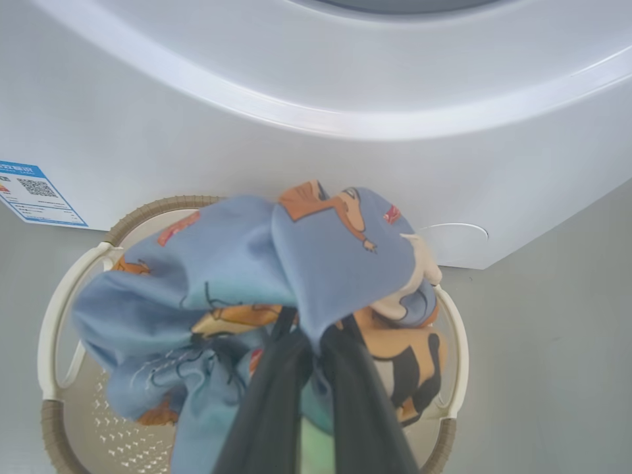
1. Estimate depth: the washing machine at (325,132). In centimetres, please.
22.6
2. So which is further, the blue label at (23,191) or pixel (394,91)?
blue label at (23,191)
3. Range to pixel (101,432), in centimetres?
22.6
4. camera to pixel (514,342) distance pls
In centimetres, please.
42.1
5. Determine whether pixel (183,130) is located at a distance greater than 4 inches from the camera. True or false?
True.
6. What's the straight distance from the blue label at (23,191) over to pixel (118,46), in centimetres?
21.2
